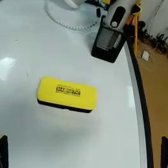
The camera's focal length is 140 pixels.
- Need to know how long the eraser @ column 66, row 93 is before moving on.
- 0.115 m
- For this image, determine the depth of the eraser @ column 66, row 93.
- 0.255 m
